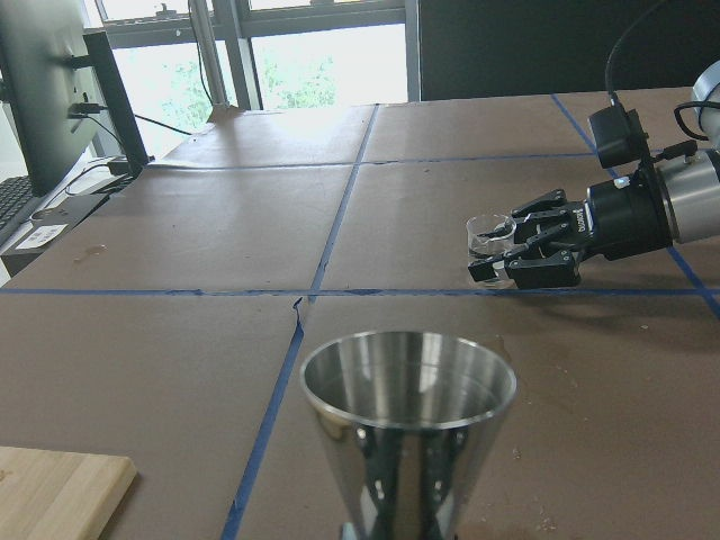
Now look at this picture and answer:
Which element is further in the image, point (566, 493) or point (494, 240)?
point (494, 240)

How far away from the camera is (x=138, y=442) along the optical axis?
41.6cm

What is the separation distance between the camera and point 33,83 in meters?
0.787

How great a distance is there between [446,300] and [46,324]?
0.433 metres

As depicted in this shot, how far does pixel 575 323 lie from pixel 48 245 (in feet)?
2.504

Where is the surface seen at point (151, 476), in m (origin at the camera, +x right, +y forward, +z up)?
(-0.155, 0.388, -0.151)

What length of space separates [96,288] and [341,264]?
29.5 cm

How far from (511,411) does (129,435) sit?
1.004 ft

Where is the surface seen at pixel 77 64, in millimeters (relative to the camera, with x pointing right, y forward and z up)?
(-520, 956, 382)

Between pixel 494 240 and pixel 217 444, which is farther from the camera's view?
pixel 494 240

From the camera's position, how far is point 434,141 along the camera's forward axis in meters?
0.984

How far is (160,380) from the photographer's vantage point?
47.7cm

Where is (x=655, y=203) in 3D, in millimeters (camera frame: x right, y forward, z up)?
(247, 438, 59)

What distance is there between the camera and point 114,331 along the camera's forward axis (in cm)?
54.9

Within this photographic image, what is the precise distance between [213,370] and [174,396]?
41mm

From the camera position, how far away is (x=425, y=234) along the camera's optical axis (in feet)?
2.203

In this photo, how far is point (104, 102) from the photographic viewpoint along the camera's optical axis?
1035 mm

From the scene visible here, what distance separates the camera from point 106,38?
3.107 feet

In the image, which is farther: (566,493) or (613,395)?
(613,395)

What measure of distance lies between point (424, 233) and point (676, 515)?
420 mm

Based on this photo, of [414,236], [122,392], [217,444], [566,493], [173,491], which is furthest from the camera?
[414,236]

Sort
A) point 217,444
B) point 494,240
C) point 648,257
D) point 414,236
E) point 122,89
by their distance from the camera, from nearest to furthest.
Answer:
point 217,444 → point 494,240 → point 648,257 → point 414,236 → point 122,89

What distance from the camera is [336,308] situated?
55.0 centimetres
